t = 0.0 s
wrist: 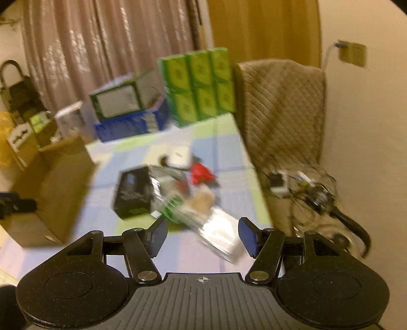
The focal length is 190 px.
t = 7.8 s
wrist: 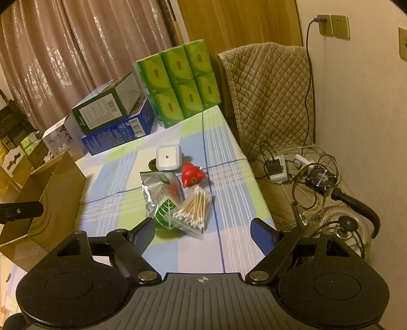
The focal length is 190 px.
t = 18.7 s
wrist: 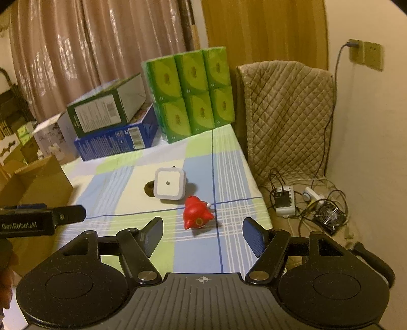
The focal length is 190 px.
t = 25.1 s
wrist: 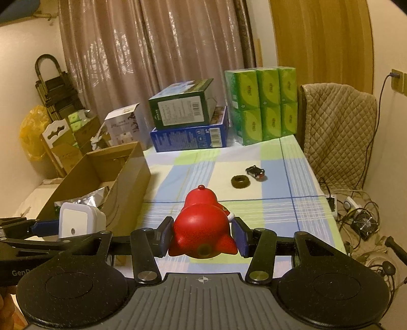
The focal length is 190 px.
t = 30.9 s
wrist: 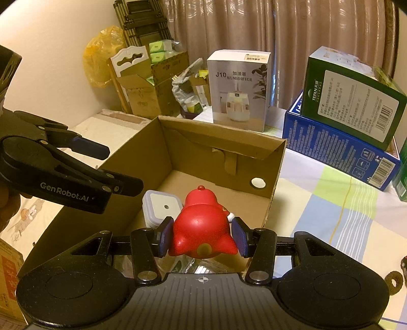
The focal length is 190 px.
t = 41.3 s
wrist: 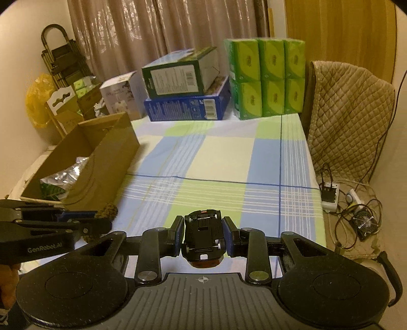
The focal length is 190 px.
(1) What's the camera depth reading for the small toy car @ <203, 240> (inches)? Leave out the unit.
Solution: 4.8
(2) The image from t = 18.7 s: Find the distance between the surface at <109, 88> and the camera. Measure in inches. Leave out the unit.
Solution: 19.2
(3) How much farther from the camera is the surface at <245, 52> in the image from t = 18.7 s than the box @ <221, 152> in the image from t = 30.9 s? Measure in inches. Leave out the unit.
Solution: 11.0
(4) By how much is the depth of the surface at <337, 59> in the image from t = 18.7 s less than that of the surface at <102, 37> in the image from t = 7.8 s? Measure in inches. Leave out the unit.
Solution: 22.5
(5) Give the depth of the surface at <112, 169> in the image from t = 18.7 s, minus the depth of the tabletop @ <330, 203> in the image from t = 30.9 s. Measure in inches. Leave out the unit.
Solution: 9.2
